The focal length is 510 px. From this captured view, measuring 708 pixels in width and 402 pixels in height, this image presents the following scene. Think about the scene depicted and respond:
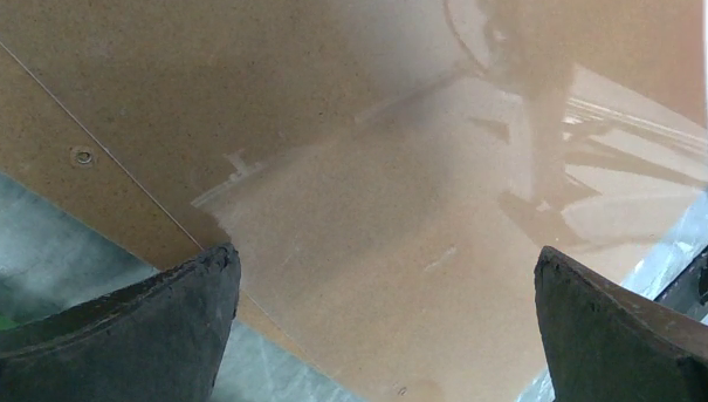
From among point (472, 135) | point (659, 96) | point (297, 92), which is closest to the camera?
point (297, 92)

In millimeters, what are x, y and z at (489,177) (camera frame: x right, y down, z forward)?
(56, -10, 205)

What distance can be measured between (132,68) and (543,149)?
165 millimetres

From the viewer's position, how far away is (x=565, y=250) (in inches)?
10.60

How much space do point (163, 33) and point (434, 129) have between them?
0.093m

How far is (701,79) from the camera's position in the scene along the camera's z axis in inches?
10.28

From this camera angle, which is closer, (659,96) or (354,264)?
(354,264)

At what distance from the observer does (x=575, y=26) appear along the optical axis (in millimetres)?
189

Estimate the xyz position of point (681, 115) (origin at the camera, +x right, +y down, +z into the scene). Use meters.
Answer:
(0.187, -0.049, 0.269)

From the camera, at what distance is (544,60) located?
0.621 ft

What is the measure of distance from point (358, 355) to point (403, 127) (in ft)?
0.327

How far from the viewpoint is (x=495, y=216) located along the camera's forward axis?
0.220 metres

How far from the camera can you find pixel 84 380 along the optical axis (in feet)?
0.274

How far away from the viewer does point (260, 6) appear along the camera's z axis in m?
0.126

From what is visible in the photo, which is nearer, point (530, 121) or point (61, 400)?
point (61, 400)

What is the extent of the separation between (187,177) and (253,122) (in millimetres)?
22

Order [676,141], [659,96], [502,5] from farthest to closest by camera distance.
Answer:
[676,141]
[659,96]
[502,5]

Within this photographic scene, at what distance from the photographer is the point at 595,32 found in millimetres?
196

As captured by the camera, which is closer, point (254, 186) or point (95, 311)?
point (95, 311)

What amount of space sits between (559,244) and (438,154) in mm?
120

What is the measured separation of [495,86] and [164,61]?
11.4cm

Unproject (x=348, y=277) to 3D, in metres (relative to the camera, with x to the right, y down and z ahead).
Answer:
(-0.002, 0.028, 0.187)

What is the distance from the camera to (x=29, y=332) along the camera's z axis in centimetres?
8.8
